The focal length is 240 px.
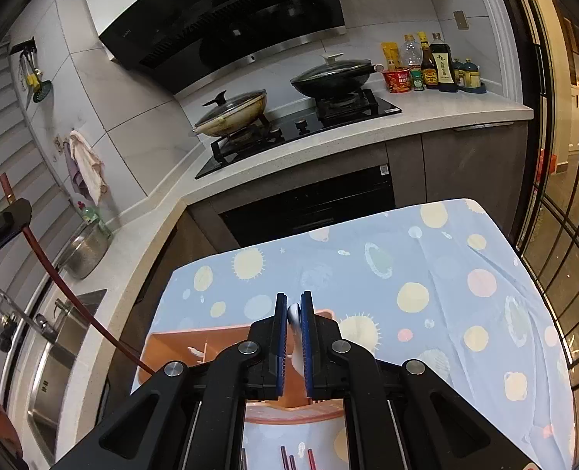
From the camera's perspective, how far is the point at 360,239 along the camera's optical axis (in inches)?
15.16

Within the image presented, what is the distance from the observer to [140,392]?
46 millimetres

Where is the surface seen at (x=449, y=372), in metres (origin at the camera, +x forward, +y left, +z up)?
(0.190, -0.178, -0.153)

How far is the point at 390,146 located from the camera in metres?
0.621

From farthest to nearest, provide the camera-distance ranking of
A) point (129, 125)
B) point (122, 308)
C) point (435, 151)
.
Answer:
point (129, 125), point (435, 151), point (122, 308)

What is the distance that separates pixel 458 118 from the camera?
51.6 centimetres

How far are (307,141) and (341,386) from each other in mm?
704

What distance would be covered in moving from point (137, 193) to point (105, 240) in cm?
23.1

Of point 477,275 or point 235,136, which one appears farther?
point 235,136

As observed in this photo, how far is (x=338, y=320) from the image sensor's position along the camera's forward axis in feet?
0.991

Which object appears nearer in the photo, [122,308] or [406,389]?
[406,389]

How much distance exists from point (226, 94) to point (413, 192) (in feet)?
3.207

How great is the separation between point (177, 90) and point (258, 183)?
2.516 feet

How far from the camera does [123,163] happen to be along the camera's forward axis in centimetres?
67.1

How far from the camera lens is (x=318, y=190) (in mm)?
740

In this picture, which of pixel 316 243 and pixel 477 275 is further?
pixel 316 243

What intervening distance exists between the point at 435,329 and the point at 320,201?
0.580m

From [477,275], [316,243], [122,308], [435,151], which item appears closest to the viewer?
[477,275]

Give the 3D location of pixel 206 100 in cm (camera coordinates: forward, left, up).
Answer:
(105.2, 43.6, 69.9)

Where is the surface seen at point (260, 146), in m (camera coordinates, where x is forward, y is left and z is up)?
(0.806, 0.103, 0.316)

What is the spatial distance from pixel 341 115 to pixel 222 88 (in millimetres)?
658

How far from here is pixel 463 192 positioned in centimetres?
69.0

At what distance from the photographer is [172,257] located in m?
0.664
